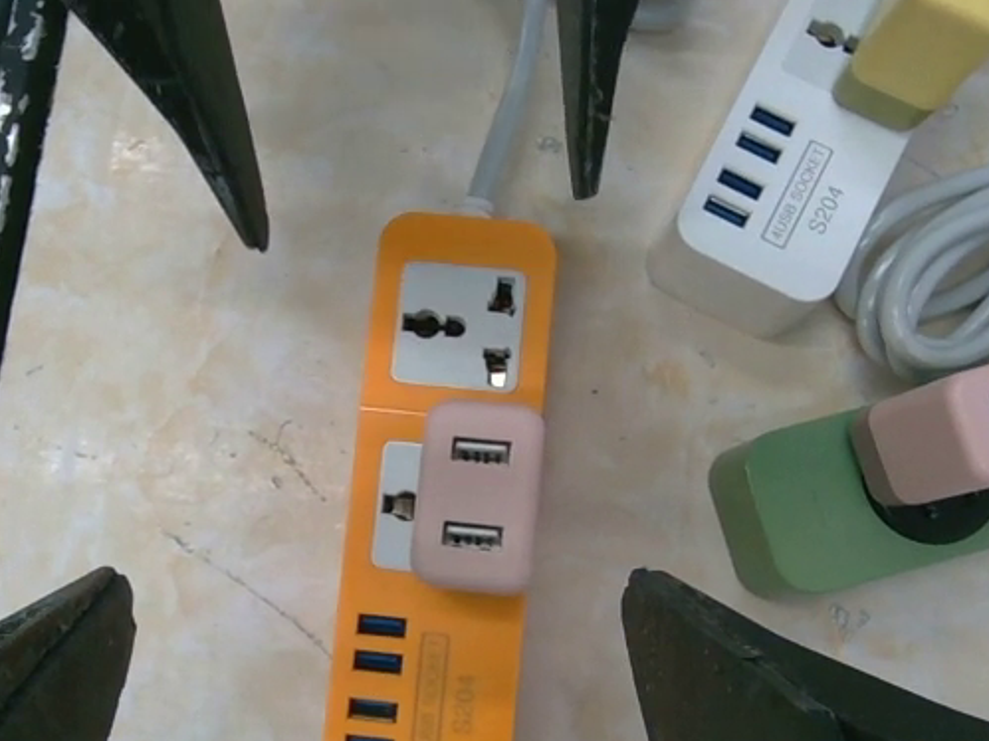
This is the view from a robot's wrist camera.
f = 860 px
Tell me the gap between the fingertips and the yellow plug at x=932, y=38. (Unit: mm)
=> My estimate: 193 millimetres.
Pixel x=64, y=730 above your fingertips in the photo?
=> No.
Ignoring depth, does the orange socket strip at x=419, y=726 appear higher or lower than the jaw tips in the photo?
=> In the photo, the orange socket strip at x=419, y=726 appears lower than the jaw tips.
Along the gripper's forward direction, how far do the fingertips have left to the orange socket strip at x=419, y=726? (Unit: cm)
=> 1.2 centimetres more.
